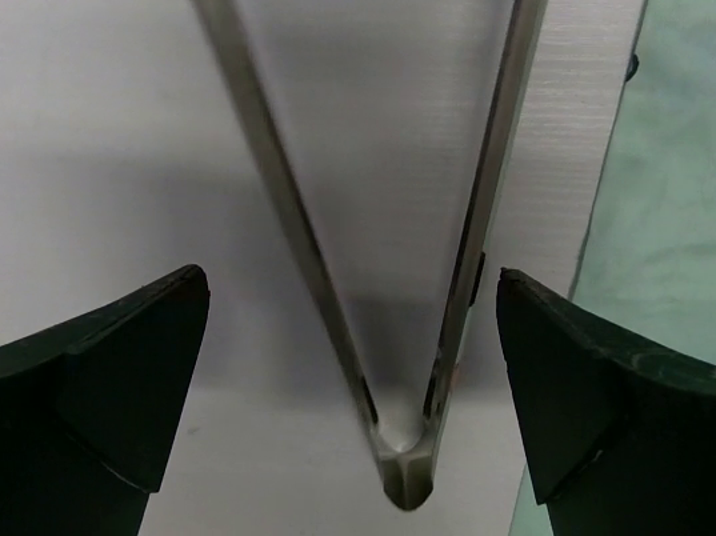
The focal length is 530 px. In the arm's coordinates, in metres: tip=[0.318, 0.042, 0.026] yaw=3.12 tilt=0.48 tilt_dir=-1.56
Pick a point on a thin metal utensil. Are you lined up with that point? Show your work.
Thin metal utensil: at (407, 472)
Going straight down, the gripper lands at: (352, 256)
Offset right in the picture ≈ 0.020 m
Offset up in the picture ≈ -0.096 m
Picture right, in the arm's axes = (cos(yaw), sin(yaw)) = (cos(3.12), sin(3.12)) = (-1.000, 0.022)
Picture up, in the arm's axes = (-sin(yaw), cos(yaw)) = (-0.022, -1.000)
Move = offset right · picture right + offset up · picture up = 0.020 · (-1.000, 0.022) + (-0.096) · (-0.022, -1.000) = (-0.018, 0.096) m
Goal = tip + move = (0.318, 0.042) + (-0.018, 0.096) = (0.300, 0.138) m
Length of the move = √((-0.018)² + 0.096²) = 0.098 m
Lined up (within 0.02 m)? 0.098 ≥ 0.02, so no
